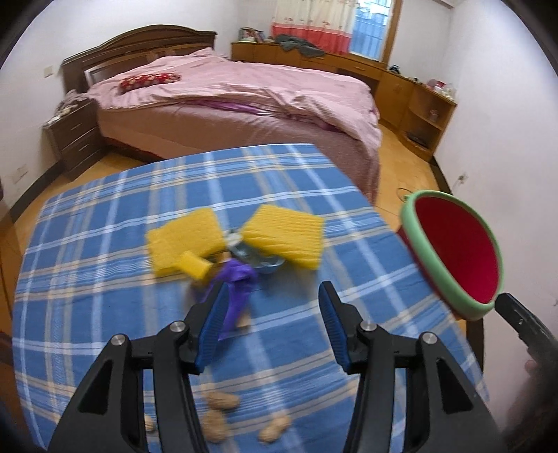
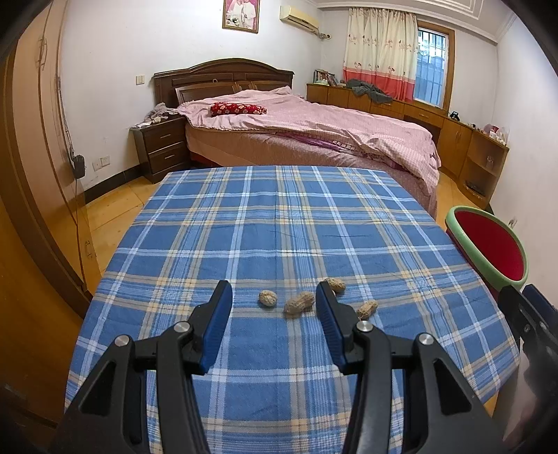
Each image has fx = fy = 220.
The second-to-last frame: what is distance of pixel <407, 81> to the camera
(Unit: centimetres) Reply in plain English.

Maybe 179.0 centimetres.

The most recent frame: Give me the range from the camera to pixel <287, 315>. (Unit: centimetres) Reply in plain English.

20.0 centimetres or so.

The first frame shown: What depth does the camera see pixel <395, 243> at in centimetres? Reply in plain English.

That's 25.0 centimetres.

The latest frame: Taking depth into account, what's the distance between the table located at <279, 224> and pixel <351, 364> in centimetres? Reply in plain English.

roughly 26.2 centimetres

